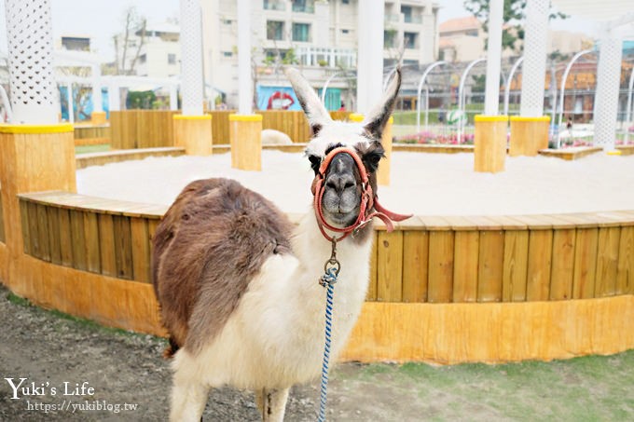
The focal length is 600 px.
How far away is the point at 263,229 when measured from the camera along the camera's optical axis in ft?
9.98

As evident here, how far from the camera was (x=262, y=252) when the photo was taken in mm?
2828

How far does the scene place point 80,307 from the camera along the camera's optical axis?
5.21 meters

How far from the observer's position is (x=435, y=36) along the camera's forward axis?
51.8 m

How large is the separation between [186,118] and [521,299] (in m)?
9.44

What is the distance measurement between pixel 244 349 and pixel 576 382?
252 centimetres

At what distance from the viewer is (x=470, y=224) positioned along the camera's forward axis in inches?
167

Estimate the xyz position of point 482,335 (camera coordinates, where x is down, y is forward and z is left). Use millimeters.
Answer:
(884, 4281, -1171)

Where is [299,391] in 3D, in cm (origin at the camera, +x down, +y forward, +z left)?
(119, 397, 11)

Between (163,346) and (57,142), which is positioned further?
(57,142)

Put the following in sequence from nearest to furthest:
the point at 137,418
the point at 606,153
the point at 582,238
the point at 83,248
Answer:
the point at 137,418
the point at 582,238
the point at 83,248
the point at 606,153

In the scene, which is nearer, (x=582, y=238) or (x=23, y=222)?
(x=582, y=238)

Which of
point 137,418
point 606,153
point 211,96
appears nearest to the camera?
point 137,418

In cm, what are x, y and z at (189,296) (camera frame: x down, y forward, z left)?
(42, 297, 63)

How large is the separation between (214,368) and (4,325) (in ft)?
10.5

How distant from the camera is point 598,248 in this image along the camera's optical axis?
14.2 feet

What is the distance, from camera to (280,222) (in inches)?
127

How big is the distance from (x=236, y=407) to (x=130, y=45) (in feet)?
192

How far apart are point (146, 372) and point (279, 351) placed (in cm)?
213

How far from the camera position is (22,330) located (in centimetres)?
494

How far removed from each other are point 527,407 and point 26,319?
4091 millimetres

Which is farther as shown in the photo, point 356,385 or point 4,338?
point 4,338

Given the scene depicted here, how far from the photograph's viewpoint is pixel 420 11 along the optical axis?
5238 centimetres
